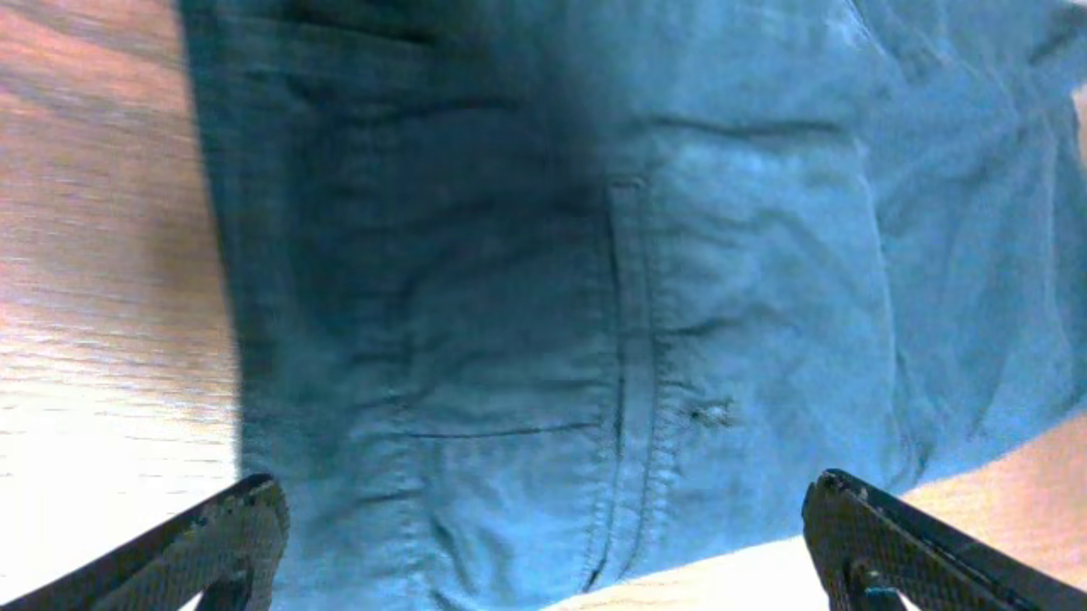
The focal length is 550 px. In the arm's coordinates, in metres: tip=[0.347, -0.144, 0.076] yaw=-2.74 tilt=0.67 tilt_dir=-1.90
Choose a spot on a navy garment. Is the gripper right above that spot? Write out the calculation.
Navy garment: at (654, 246)
Going straight down, the gripper lands at: (416, 420)
Error right in the picture ≈ 0.087 m
Error up in the picture ≈ 0.060 m
Picture right, in the arm's axes = (cos(yaw), sin(yaw)) = (cos(-2.74), sin(-2.74)) = (-0.920, -0.391)
Picture up, in the arm's axes = (-sin(yaw), cos(yaw)) = (0.391, -0.920)
Move = error right * picture right + error up * picture up = 0.087 * (-0.920, -0.391) + 0.060 * (0.391, -0.920) = (-0.057, -0.089) m
New position = tip + move = (0.347, -0.144) + (-0.057, -0.089) = (0.290, -0.233) m
Distance to move = sqrt((-0.057)^2 + (-0.089)^2) = 0.106 m
Lined up (within 0.02 m)? 0.106 >= 0.02, so no
